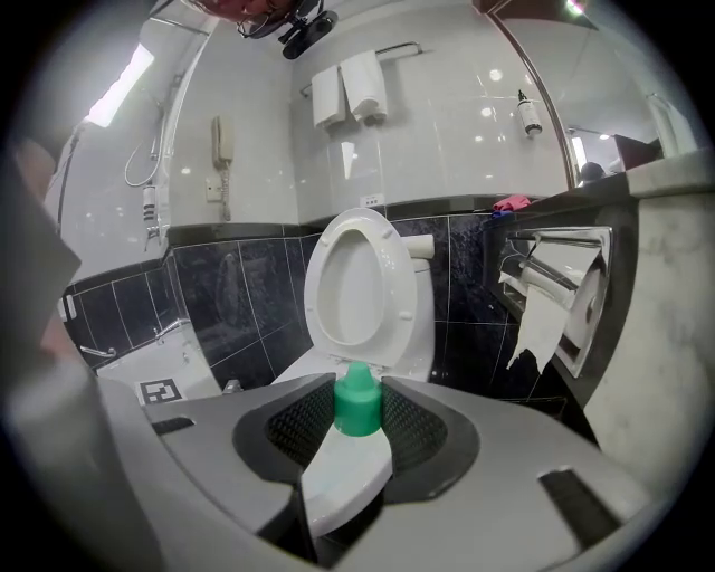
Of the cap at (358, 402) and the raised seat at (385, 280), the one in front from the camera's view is the cap.
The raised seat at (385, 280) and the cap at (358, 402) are 32.0 centimetres apart.
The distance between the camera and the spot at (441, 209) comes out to 53.0 centimetres.
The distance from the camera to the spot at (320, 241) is 51.4 centimetres.
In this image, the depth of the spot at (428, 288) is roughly 51.4 centimetres.
